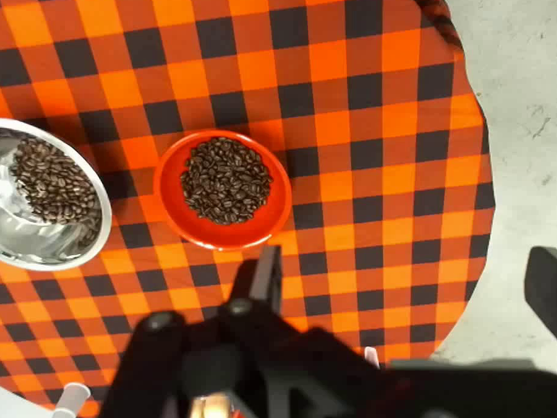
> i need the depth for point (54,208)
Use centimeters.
60.6 cm
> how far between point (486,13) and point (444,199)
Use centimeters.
84.7 cm
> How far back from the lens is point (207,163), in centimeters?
55.5 cm
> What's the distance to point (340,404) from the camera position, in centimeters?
7.9 cm
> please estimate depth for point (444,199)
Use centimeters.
57.6 cm
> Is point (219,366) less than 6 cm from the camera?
no
